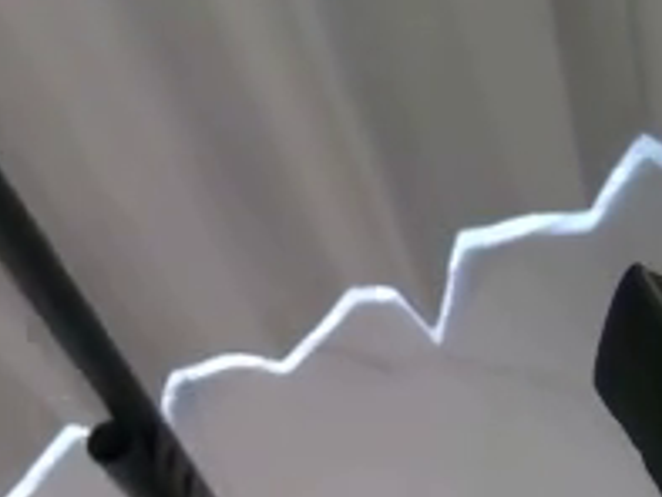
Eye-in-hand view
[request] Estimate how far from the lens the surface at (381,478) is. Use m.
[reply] 1.324 metres or so.
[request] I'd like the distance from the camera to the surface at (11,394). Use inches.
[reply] That's 53.3 inches.
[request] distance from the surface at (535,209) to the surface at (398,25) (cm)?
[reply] They're about 39.2 centimetres apart.
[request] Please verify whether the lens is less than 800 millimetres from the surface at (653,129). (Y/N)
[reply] N.
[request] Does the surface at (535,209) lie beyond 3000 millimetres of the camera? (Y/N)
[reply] N.
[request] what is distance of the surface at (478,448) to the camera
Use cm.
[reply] That's 132.0 centimetres.
